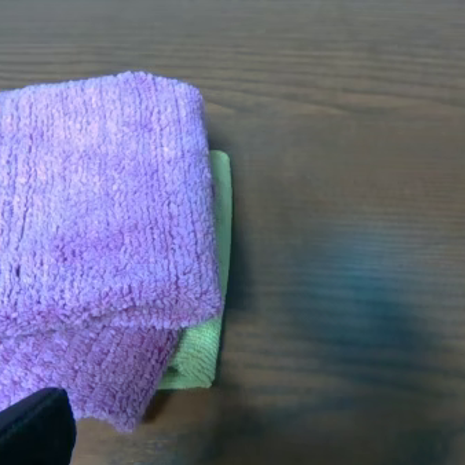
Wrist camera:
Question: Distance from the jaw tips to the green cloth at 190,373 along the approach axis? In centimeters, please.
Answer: Roughly 7 cm ahead of the tips.

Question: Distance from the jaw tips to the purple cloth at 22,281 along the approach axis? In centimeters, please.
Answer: Roughly 6 cm ahead of the tips.

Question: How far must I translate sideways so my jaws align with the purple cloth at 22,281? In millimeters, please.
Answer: For the purple cloth at 22,281: 84 mm left.

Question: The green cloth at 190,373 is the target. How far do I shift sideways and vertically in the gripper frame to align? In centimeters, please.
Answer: Move 3 cm left and 6 cm down.

